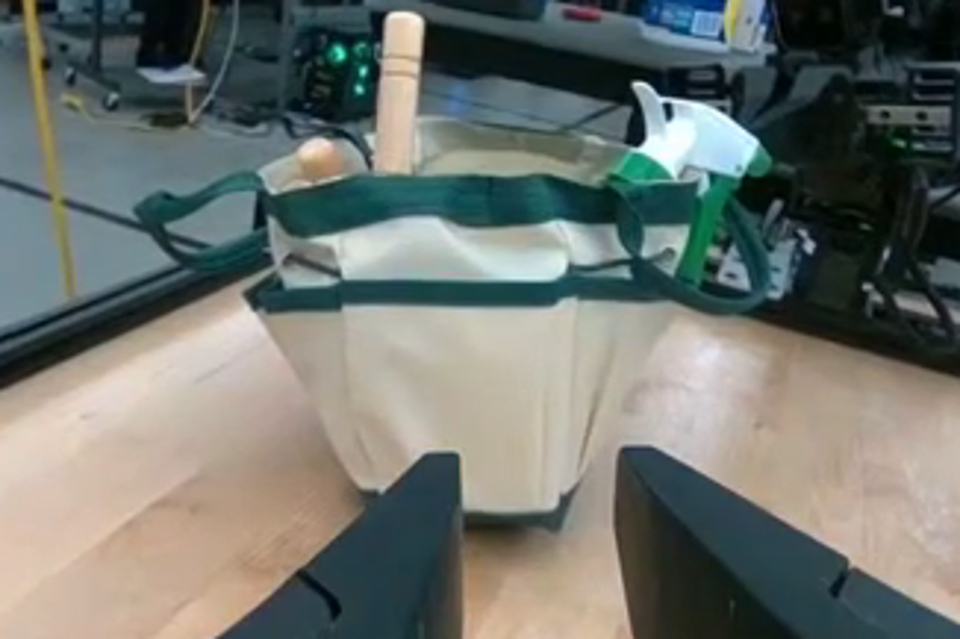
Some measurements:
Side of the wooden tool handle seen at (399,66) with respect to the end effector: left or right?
left
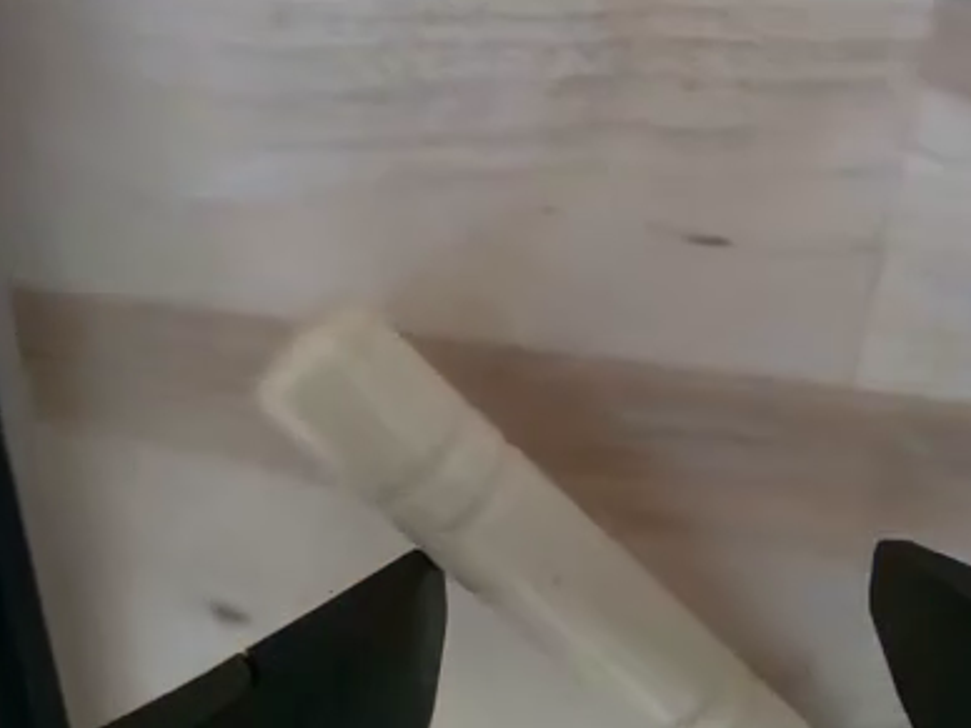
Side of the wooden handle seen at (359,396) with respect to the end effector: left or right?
left
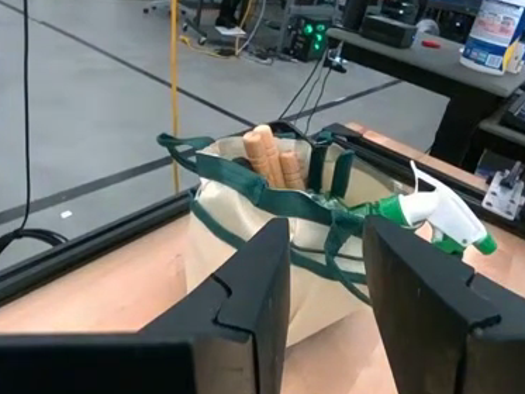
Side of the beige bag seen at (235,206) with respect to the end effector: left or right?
left
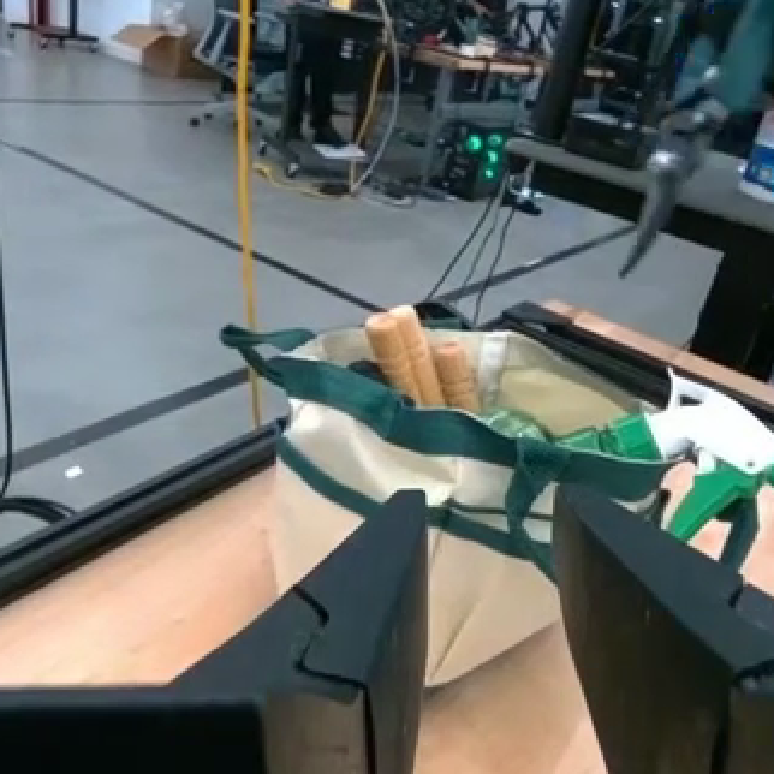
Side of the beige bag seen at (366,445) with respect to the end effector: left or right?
left
